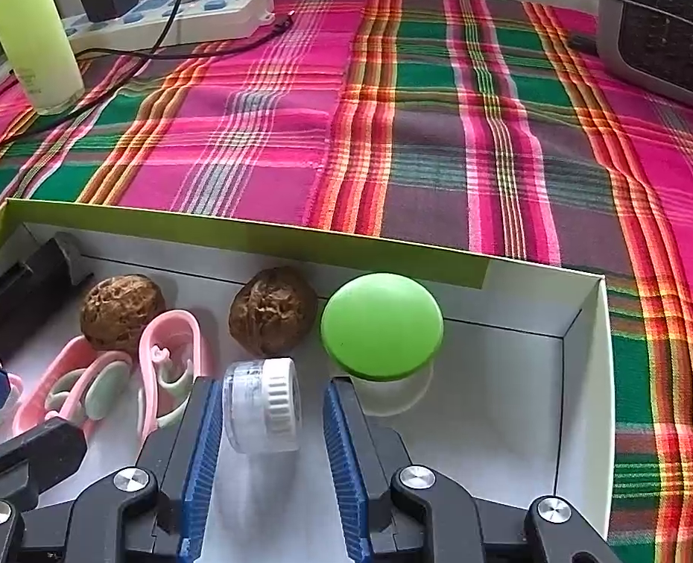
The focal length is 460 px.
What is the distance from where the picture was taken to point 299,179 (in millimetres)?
207

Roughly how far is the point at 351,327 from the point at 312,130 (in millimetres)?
140

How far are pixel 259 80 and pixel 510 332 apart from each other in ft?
0.715

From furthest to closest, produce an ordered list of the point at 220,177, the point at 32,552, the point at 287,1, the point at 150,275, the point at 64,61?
1. the point at 287,1
2. the point at 64,61
3. the point at 220,177
4. the point at 150,275
5. the point at 32,552

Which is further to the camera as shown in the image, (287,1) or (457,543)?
(287,1)

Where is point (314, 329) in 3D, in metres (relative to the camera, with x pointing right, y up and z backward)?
(-0.011, -0.017, -0.157)

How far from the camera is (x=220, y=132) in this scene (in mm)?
236

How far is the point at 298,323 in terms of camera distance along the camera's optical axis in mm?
140

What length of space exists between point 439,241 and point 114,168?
0.177m

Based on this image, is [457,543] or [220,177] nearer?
[457,543]

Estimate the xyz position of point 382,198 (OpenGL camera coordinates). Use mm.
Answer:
(16, 36, -197)

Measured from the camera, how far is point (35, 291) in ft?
0.497

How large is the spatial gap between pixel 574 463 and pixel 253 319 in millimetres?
106

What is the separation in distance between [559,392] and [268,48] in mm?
292

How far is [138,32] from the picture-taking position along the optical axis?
31.5 cm

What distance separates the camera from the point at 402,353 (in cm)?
11.9

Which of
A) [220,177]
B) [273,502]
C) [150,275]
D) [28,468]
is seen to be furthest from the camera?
[220,177]

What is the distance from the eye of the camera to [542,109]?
0.238 meters

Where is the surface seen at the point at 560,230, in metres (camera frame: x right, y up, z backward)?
(0.093, 0.021, -0.182)

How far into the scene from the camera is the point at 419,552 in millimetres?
70

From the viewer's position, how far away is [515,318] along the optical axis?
14.8cm

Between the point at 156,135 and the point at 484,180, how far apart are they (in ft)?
0.597

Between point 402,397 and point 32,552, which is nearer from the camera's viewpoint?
point 32,552
